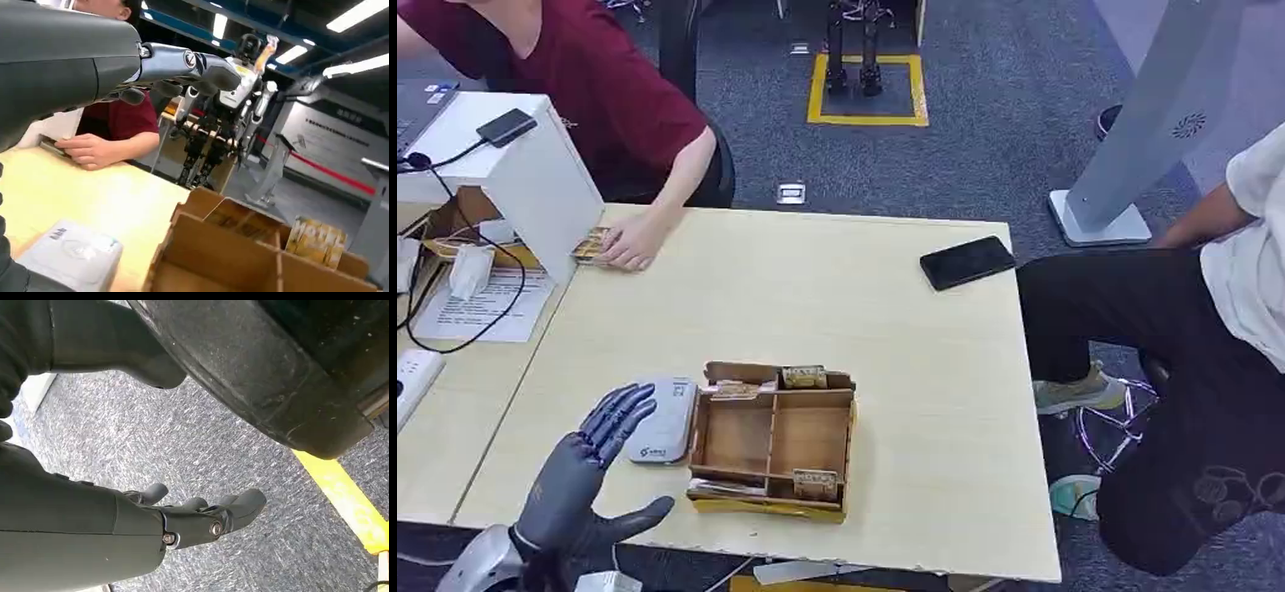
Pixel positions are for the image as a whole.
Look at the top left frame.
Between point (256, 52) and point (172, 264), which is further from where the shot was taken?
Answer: point (256, 52)
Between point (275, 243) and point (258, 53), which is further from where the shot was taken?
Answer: point (258, 53)
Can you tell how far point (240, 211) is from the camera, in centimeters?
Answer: 20.7 cm
